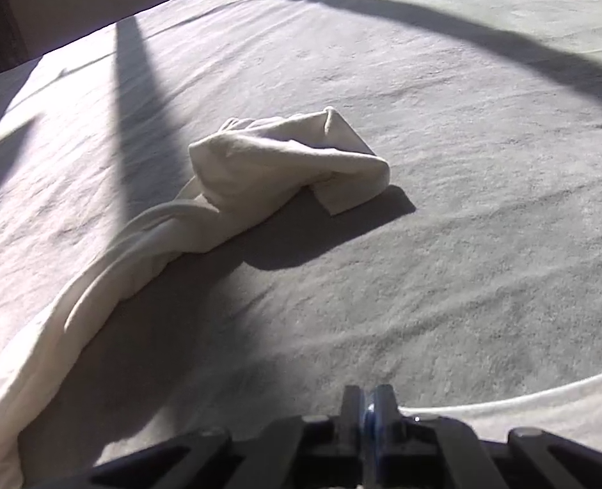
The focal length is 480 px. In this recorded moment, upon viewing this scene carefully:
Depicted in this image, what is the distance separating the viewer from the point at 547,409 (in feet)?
0.463

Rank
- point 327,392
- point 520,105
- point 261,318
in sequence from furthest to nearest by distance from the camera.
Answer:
point 520,105
point 261,318
point 327,392

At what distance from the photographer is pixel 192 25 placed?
806mm

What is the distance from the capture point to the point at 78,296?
212 mm

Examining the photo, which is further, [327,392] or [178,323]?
[178,323]

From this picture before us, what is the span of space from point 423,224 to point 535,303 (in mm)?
73

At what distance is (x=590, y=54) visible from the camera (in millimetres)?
357

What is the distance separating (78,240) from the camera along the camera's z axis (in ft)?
1.018

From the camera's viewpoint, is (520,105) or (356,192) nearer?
(356,192)

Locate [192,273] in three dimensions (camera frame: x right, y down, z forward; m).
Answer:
(-0.057, 0.015, 0.247)

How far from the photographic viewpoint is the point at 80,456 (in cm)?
17.6

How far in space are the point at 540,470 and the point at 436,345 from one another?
108mm

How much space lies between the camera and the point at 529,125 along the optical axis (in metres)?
0.284

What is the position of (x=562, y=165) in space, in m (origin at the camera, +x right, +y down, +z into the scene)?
(0.148, -0.048, 0.243)

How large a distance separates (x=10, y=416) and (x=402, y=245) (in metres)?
0.199

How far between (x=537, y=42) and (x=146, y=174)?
1.234 ft

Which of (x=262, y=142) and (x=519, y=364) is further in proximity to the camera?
(x=262, y=142)

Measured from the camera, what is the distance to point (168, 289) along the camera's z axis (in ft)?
0.795

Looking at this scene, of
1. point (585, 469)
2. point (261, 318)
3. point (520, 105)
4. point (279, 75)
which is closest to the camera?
point (585, 469)

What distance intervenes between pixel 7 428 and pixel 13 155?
475 mm

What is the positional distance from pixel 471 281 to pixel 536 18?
423 mm

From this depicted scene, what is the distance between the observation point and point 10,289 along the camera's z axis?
0.954ft

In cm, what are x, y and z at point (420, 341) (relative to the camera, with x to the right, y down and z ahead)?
(4.6, 3.8, 17.9)
